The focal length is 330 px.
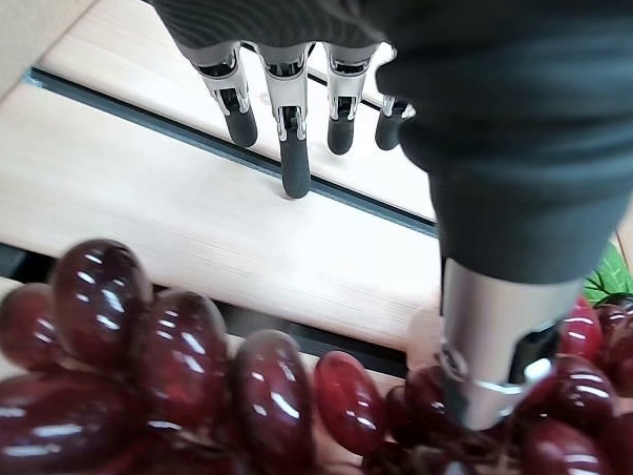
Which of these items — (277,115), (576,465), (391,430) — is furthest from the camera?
(277,115)

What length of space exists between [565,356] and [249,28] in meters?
0.13

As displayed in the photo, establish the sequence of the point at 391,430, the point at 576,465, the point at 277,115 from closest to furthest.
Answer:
the point at 576,465
the point at 391,430
the point at 277,115

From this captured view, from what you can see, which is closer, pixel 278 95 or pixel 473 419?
pixel 473 419

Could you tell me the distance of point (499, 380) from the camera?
0.07 m

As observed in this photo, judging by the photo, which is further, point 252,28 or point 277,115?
point 277,115

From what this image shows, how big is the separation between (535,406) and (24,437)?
125mm

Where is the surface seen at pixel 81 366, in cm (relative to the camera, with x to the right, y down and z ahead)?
(-5.8, 3.2, 8.3)

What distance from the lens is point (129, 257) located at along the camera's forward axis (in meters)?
0.09

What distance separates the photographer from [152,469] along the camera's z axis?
7.5 centimetres

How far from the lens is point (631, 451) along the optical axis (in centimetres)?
7.7

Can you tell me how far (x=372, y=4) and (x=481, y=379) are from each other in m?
0.08

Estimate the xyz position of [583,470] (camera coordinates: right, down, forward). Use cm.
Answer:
(6.4, 5.5, 7.3)

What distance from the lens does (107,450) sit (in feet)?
0.25

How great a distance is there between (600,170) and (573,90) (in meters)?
0.01

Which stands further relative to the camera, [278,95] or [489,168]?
[278,95]

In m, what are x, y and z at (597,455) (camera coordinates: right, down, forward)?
(0.071, 0.055, 0.077)

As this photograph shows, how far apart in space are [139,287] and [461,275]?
3.22 inches

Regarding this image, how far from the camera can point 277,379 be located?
0.09 metres

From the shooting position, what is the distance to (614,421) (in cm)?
8.4

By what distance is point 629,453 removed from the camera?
0.252ft

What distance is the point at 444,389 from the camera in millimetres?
86
